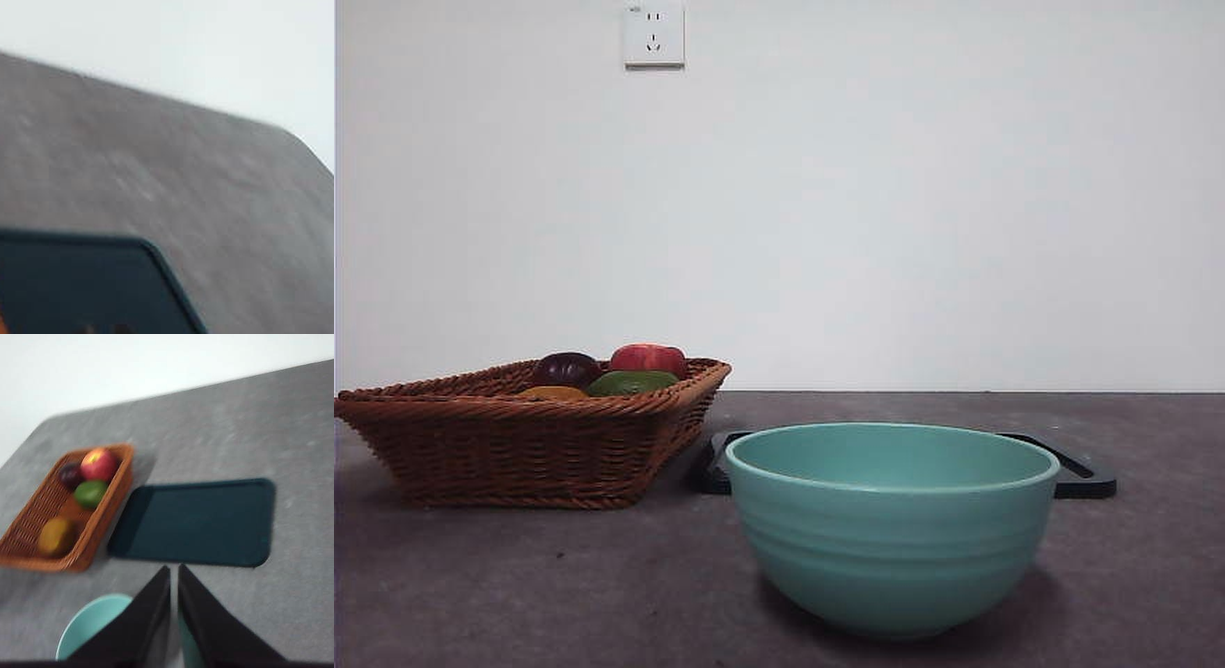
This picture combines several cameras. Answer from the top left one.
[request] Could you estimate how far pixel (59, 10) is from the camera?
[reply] 87.4 centimetres
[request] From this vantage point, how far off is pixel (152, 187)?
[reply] 81.7 centimetres
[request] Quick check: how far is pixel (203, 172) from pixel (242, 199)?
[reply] 6.9 centimetres
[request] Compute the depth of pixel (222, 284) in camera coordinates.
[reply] 73.0 centimetres
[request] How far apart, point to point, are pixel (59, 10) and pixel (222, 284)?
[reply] 43.4 centimetres
